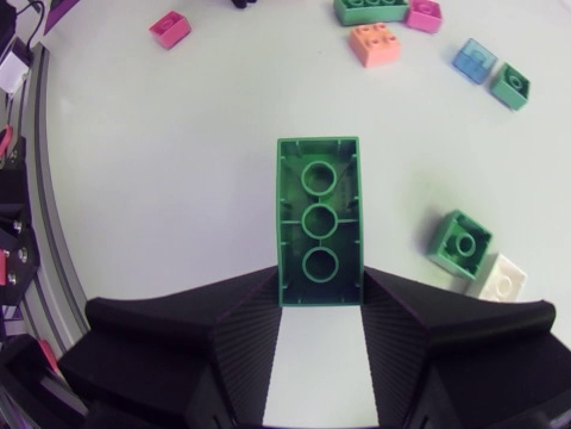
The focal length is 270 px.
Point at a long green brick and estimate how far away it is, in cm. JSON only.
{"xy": [320, 266], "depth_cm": 11.0}
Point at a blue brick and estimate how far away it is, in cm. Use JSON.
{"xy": [474, 61], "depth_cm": 18.0}
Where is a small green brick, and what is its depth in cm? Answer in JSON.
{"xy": [510, 85], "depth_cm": 18.0}
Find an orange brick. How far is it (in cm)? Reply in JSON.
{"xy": [374, 42], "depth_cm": 18.1}
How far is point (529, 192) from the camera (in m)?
0.176
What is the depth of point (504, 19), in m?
0.231
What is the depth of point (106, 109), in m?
0.188
